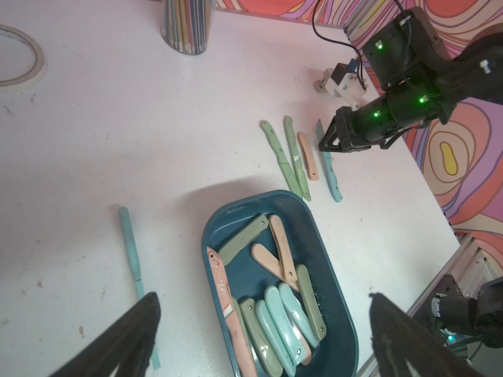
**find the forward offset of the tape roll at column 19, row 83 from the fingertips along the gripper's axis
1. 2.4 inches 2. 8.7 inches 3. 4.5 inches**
2.

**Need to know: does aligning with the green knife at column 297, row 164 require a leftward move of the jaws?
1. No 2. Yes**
1.

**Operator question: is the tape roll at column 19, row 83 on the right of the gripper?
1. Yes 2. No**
2.

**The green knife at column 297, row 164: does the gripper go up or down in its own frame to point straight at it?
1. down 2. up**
1.

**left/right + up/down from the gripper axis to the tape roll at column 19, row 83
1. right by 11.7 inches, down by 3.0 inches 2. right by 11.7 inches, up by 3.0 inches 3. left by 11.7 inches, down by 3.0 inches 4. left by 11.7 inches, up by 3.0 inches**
4.

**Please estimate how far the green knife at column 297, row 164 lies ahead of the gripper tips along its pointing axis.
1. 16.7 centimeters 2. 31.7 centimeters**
2.

